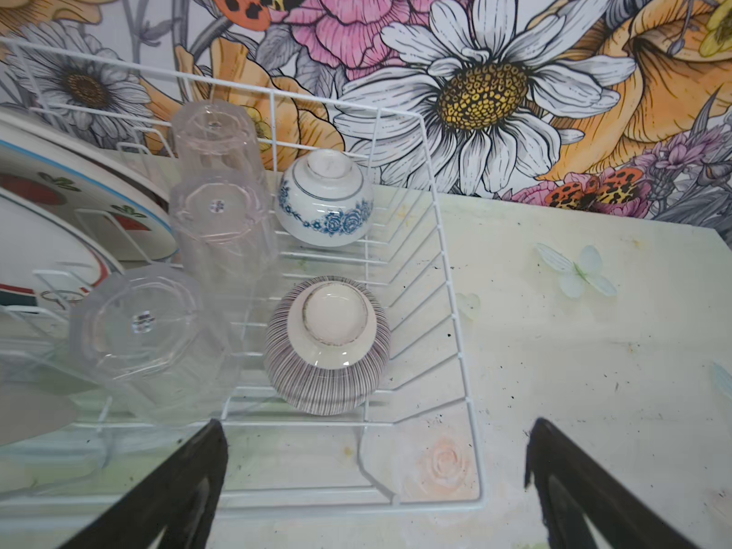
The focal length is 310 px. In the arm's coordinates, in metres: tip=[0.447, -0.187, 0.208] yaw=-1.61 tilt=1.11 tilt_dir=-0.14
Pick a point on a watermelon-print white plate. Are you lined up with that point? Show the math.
Watermelon-print white plate: pixel (27, 188)
Going straight down, the gripper lands at: (328, 482)
Gap right in the picture ≈ -0.198 m
Gap up in the picture ≈ 0.127 m
Picture right, in the arm's axes = (cos(yaw), sin(yaw)) = (cos(-1.61), sin(-1.61)) = (-0.039, -0.999)
Picture up, in the arm's axes = (-sin(yaw), cos(yaw)) = (0.999, -0.039)
Move = gap right · picture right + gap up · picture up = -0.198 · (-0.039, -0.999) + 0.127 · (0.999, -0.039) = (0.135, 0.193) m
New position = tip + move = (0.447, -0.187) + (0.135, 0.193) = (0.582, 0.006) m
Length of the move = √(0.135² + 0.193²) = 0.236 m
Lined up (within 0.02 m)? 0.236 ≥ 0.02, so no
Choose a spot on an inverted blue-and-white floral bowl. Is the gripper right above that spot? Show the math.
Inverted blue-and-white floral bowl: pixel (325, 204)
Going straight down, the gripper lands at: (328, 482)
Gap right in the picture ≈ -0.029 m
Gap up in the picture ≈ 0.213 m
Picture right, in the arm's axes = (cos(yaw), sin(yaw)) = (cos(-1.61), sin(-1.61)) = (-0.039, -0.999)
Picture up, in the arm's axes = (-sin(yaw), cos(yaw)) = (0.999, -0.039)
Move = gap right · picture right + gap up · picture up = -0.029 · (-0.039, -0.999) + 0.213 · (0.999, -0.039) = (0.214, 0.021) m
New position = tip + move = (0.447, -0.187) + (0.214, 0.021) = (0.661, -0.166) m
Length of the move = √(0.214² + 0.021²) = 0.215 m
Lined up (within 0.02 m)? 0.215 ≥ 0.02, so no
